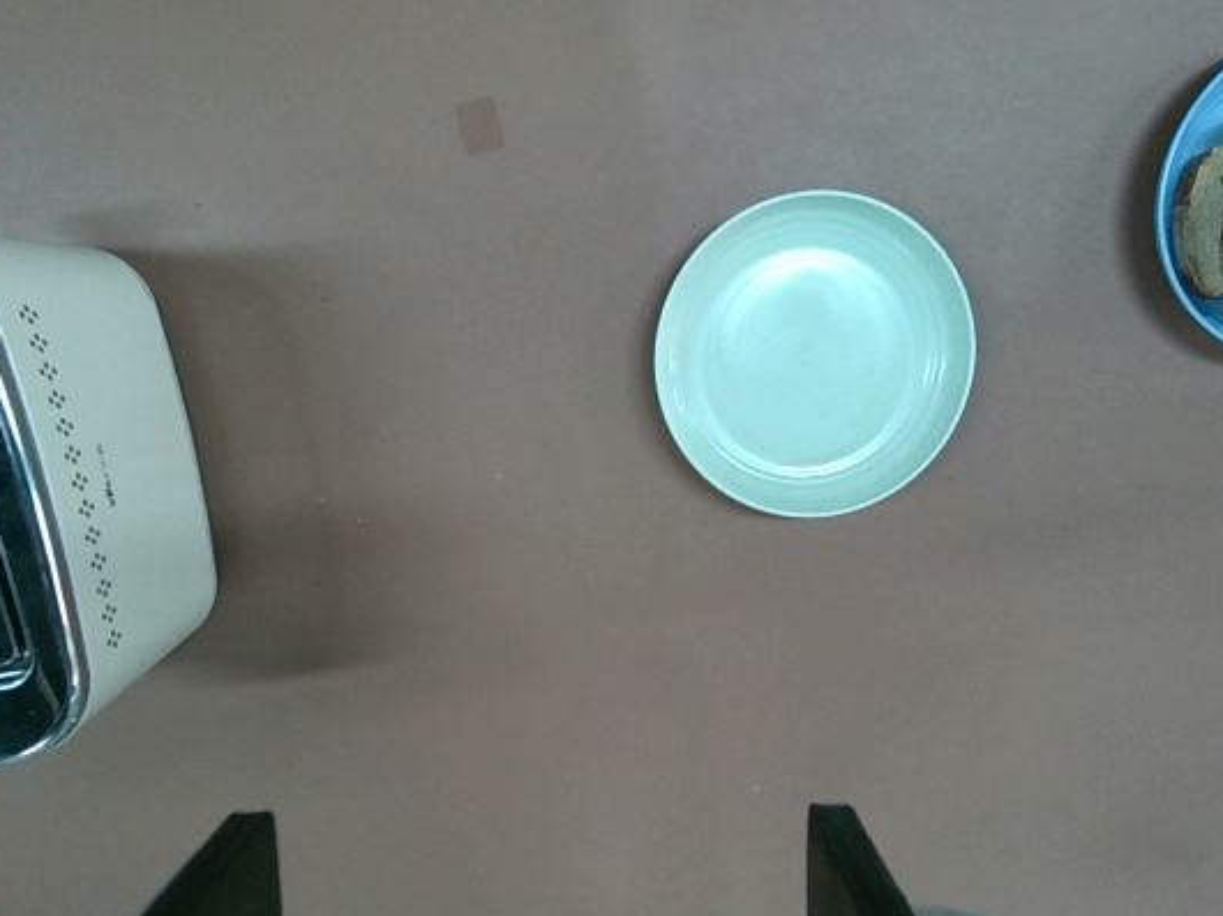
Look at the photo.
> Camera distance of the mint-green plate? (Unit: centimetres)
56.5
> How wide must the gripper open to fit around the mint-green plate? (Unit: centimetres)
19.8
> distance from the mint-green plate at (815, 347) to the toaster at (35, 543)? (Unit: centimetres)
43.8
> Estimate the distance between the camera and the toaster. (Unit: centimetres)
39.7
